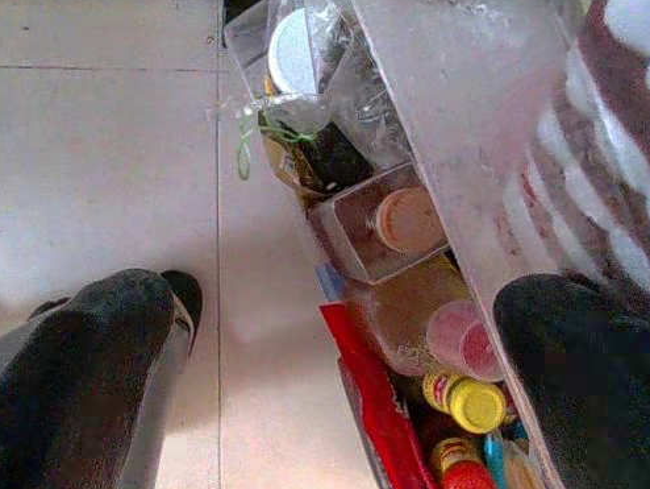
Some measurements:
Question: Based on this photo, what's the distance between the spot at (86, 128) and the tiled floor at (69, 169)?
Answer: About 5.1 centimeters

Question: Please compute the straight-line distance between the spot at (176, 487) and the spot at (51, 361).
Answer: About 63.4 centimeters

Question: Please compute the straight-line distance between the spot at (438, 369) and the spot at (512, 380).
Answer: About 31.8 centimeters

Question: Please determine how far apart the spot at (549, 191) and the spot at (625, 274) are.
Answer: About 2.0 centimeters

